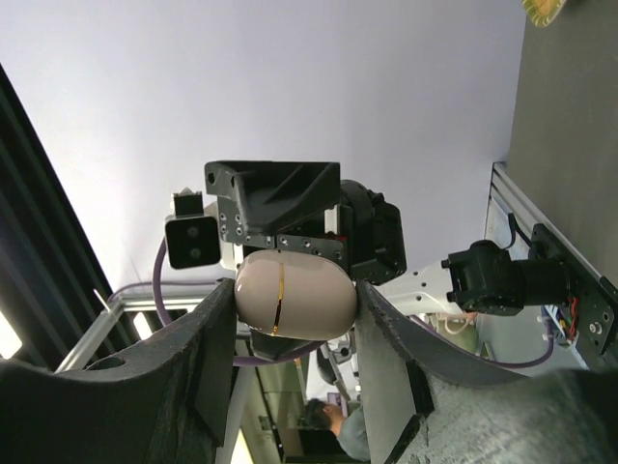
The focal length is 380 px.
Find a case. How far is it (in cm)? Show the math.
Position in the image: (294, 295)
Edge pixels: (290, 339), (301, 253)
Apparent span = sqrt((301 - 290)^2 + (339 - 253)^2) = 87 px
True span: about 3.2 cm
Distance = focal length * true span / apparent span = 380 * 3.2 / 87 = 14.0 cm
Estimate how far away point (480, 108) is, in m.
0.677
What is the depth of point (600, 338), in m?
0.423
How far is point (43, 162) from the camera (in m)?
1.777
